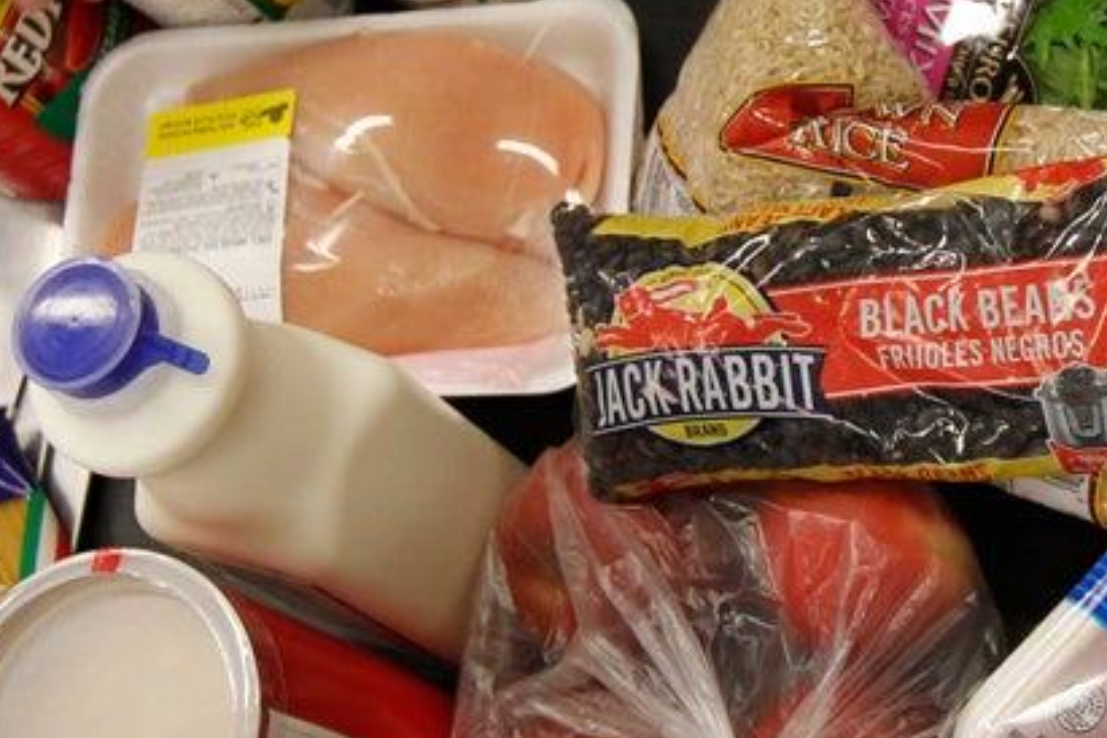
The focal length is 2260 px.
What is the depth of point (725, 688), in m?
0.649
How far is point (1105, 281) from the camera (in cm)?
64.1
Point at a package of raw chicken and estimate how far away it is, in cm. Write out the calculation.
Position in the image: (373, 173)
Opposite edges: (76, 162), (626, 181)
Apparent size = √((626 - 76)² + (181 - 162)²) = 550 px
Actual size ≈ 19.8 cm
Depth = focal length · actual size / apparent size = 2260 · 19.8 / 550 = 81.4 cm
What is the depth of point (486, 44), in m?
0.827
